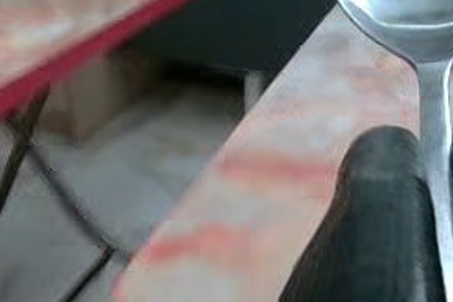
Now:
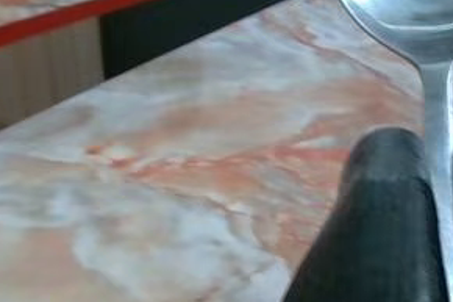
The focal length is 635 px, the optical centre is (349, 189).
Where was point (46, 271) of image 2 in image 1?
hidden
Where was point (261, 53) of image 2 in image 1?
out of view
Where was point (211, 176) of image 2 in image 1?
out of view
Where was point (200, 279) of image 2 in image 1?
out of view
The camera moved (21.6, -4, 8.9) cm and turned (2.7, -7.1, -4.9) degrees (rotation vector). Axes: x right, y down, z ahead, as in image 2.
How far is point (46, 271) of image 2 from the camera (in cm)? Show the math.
Same point in image 1: hidden, so can't triangulate
Depth ≈ 24.9 cm
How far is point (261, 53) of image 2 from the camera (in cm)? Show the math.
Same point in image 1: out of view, so can't triangulate
Depth ≈ 49.8 cm
